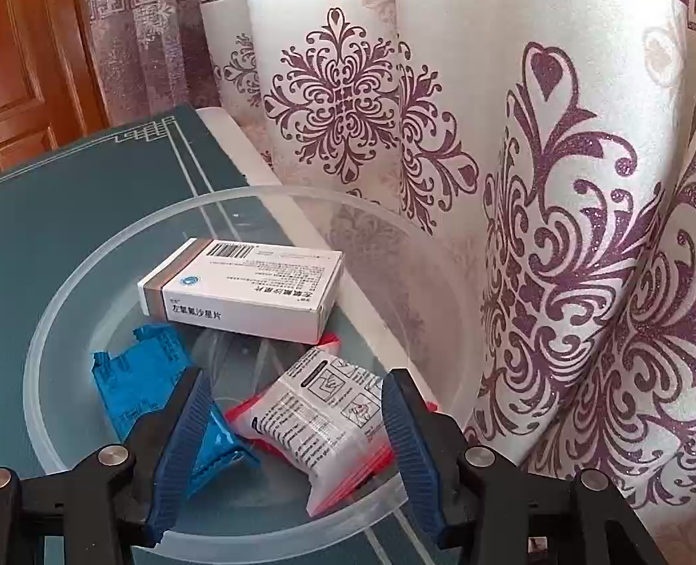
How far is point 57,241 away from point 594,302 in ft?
1.22

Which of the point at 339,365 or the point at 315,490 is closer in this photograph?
the point at 315,490

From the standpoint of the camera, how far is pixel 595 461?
0.362 feet

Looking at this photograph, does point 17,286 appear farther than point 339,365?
Yes

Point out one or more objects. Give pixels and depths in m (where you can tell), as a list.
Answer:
- medicine box [243,294]: 0.192 m
- blue packet [143,384]: 0.162 m
- red-edged sachet [317,421]: 0.151 m
- clear bowl [80,324]

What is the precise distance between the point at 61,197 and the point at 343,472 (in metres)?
0.39

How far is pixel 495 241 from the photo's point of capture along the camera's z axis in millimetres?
155

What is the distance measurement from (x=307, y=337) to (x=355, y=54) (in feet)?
0.73

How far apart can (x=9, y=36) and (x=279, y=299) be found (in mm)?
1027

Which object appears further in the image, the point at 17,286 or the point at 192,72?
the point at 192,72

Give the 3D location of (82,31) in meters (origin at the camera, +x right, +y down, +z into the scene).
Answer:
(-0.613, -0.603, 0.686)

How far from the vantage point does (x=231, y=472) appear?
6.26 inches

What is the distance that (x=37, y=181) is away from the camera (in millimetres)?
373

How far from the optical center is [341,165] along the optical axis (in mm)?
331

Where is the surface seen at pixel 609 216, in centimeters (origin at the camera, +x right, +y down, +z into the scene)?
(6.8, -1.6, 8.9)

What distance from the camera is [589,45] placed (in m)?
0.07

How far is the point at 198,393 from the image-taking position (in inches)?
4.10

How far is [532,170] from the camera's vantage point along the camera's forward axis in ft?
0.34
